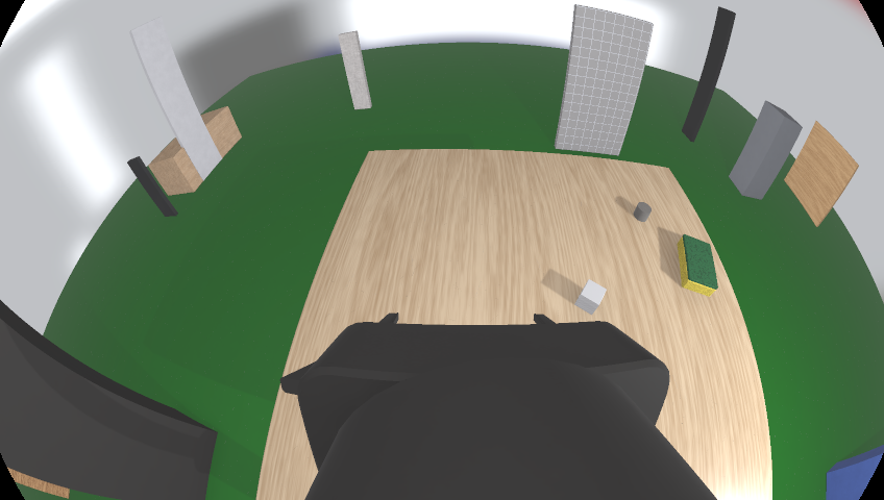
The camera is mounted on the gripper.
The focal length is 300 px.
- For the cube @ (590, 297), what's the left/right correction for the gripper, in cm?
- I'd say 17.9 centimetres right.
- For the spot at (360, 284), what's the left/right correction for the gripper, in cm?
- I'd say 14.4 centimetres left.
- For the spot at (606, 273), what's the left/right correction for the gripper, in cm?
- I'd say 23.5 centimetres right.
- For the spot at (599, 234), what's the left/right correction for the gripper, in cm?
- I'd say 25.0 centimetres right.
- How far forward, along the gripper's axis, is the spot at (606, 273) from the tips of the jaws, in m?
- 0.263 metres forward.
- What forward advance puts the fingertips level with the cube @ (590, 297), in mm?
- Around 203 millimetres forward.
